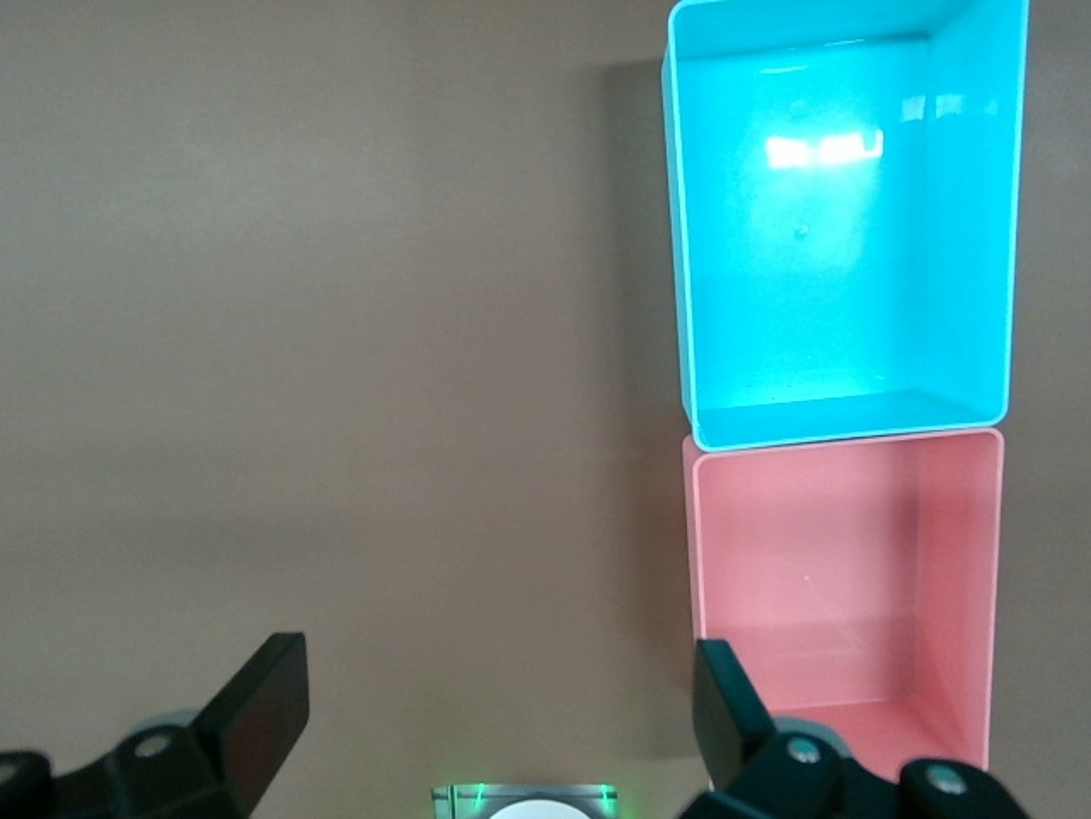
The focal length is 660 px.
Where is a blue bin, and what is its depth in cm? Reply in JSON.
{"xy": [842, 132], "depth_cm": 54.9}
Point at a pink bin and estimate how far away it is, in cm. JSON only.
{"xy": [842, 558], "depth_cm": 62.8}
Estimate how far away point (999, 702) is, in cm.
65.6
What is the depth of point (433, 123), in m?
0.554
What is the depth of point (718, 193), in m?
0.562
